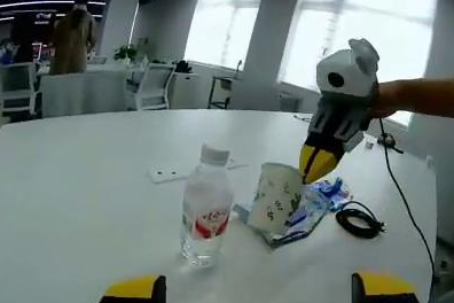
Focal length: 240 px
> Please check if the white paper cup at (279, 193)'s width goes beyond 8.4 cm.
no
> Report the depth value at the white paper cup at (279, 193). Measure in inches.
11 in
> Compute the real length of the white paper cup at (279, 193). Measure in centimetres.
8 cm
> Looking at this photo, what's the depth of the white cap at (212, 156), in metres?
0.26 m
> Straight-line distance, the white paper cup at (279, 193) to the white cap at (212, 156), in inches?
4 in
